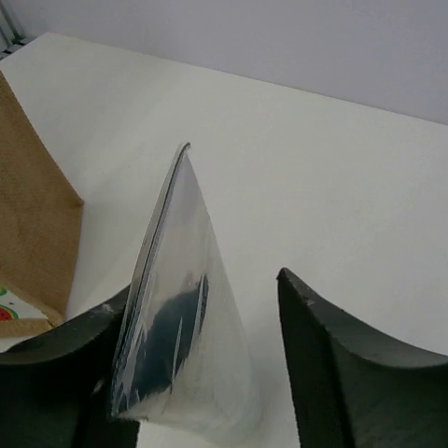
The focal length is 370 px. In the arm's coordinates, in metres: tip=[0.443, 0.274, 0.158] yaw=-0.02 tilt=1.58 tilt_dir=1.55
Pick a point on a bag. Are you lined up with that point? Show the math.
Bag: at (7, 210)
Going straight down, the gripper lands at: (218, 276)
Gap right in the image ~ -0.148 m
Gap up in the image ~ 0.086 m
Image right, in the arm's axes = (cos(yaw), sin(yaw)) = (cos(-0.02), sin(-0.02)) = (1.000, -0.020)
Image up, in the arm's axes = (-sin(yaw), cos(yaw)) = (0.020, 1.000)
Move = gap right * image right + gap up * image up = -0.148 * (1.000, -0.020) + 0.086 * (0.020, 1.000) = (-0.146, 0.089) m
Goal = tip + move = (0.443, 0.274) + (-0.146, 0.089) = (0.297, 0.363) m
Length of the move = sqrt((-0.146)**2 + 0.089**2) = 0.171 m
Lined up (within 0.02 m)? 0.171 >= 0.02, so no
